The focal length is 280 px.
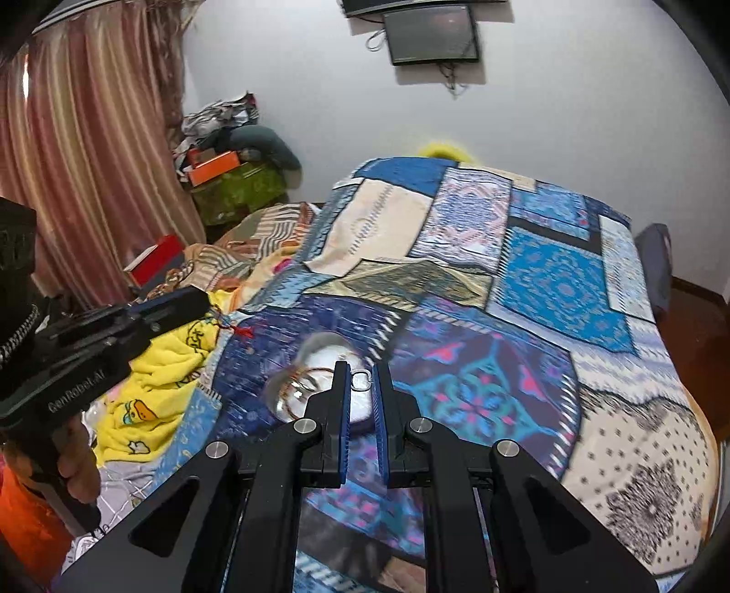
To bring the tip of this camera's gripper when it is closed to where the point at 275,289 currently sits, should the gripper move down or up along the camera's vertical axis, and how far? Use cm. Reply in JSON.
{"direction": "up", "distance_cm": 5.6}

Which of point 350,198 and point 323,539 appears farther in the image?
point 350,198

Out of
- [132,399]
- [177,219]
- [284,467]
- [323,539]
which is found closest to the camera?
[284,467]

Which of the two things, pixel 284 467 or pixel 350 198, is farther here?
pixel 350 198

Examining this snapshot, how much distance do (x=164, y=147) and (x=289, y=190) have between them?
3.133 ft

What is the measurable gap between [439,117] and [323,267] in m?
1.09

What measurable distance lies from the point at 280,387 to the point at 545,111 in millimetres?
1392

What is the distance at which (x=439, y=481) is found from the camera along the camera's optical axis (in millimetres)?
56

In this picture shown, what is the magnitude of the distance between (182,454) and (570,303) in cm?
58.9

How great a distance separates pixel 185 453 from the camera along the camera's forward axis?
0.24 meters

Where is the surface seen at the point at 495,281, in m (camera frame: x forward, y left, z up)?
(0.394, -0.214, 0.031)

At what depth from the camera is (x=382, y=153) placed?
4.404 ft

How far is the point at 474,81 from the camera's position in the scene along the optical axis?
0.87 metres

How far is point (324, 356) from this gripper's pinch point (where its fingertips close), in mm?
147

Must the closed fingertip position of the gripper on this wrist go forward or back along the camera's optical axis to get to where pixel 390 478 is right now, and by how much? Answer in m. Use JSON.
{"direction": "back", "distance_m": 0.064}

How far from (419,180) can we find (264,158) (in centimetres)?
123.0

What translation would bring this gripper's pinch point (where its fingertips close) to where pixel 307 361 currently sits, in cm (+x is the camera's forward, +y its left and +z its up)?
(14.0, 4.8, -2.2)

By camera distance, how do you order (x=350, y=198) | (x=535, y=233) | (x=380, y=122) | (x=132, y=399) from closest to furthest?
(x=132, y=399)
(x=535, y=233)
(x=350, y=198)
(x=380, y=122)

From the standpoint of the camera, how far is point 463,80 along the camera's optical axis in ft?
2.93

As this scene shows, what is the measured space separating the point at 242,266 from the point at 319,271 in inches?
18.87

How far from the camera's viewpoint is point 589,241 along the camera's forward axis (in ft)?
1.41

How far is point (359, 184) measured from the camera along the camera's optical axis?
2.033 feet

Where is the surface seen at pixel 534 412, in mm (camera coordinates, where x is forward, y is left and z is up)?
(198, -157, -98)

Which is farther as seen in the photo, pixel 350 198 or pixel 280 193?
pixel 280 193

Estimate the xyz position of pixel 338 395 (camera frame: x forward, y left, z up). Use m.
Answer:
(0.093, 0.006, -0.032)

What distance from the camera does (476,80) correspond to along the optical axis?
0.87m

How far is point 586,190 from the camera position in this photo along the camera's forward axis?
925 millimetres
